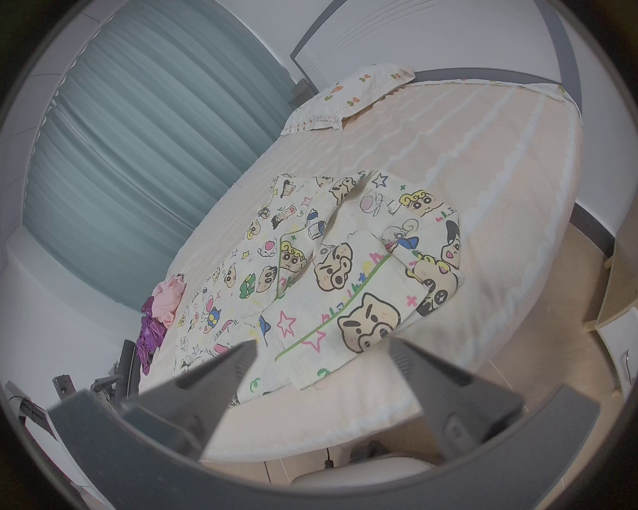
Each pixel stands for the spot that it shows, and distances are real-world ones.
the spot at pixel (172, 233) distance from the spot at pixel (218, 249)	1439 millimeters
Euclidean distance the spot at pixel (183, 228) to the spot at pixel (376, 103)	1828 millimeters
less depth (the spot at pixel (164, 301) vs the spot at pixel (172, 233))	the spot at pixel (164, 301)
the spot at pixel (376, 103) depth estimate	435 millimeters
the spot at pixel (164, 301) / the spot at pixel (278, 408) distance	659 millimeters
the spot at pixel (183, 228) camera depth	1413 millimeters
